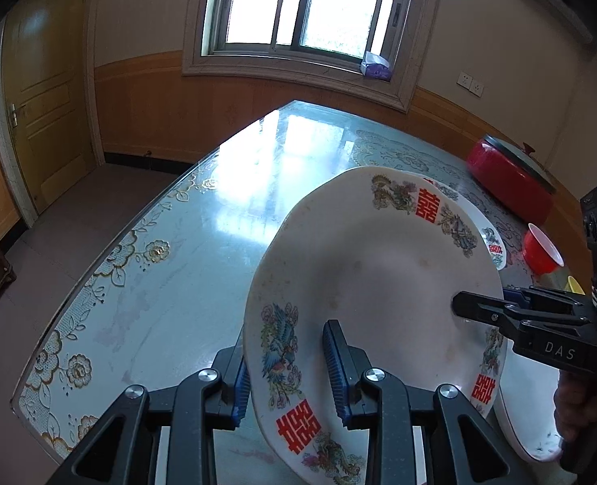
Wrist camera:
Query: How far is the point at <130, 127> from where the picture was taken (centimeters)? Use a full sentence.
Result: The point at <130, 127> is at a depth of 155.5cm.
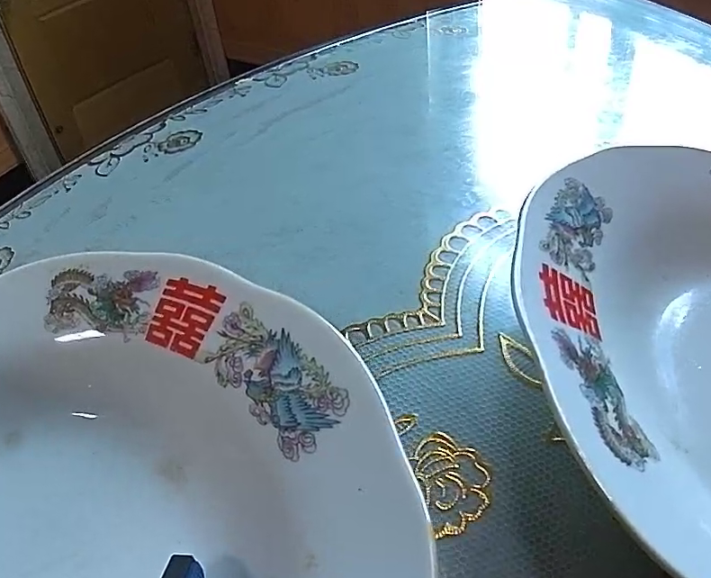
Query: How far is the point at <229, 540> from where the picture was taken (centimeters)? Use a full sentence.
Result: The point at <229, 540> is at a depth of 11.6cm.
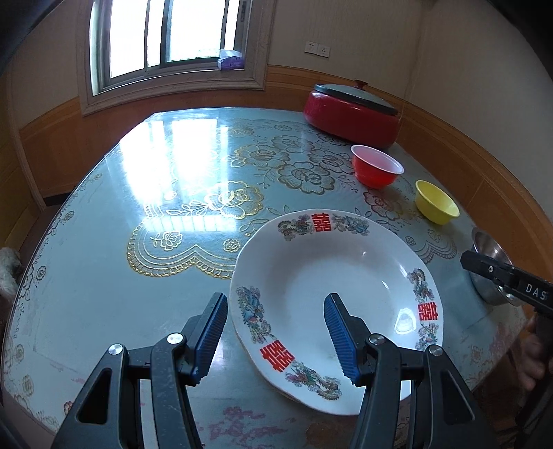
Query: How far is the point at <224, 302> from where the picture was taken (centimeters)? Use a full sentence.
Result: The point at <224, 302> is at a depth of 11.5cm.
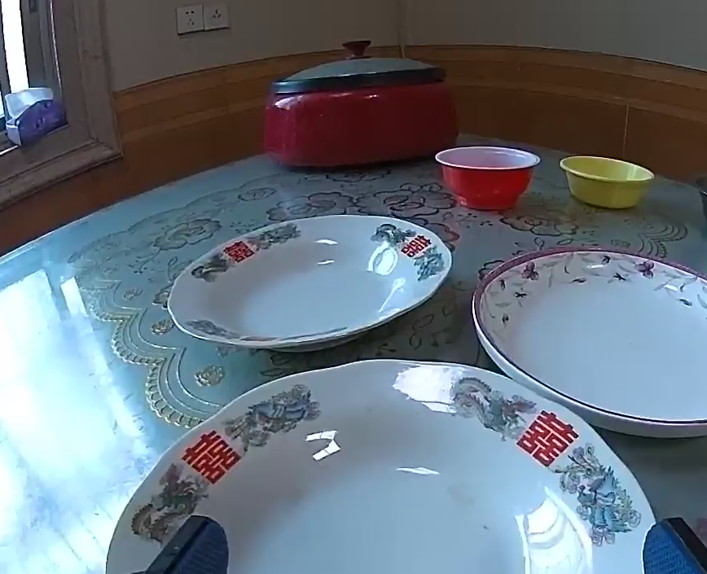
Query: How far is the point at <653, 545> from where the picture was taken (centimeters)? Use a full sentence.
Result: The point at <653, 545> is at a depth of 8.6cm.
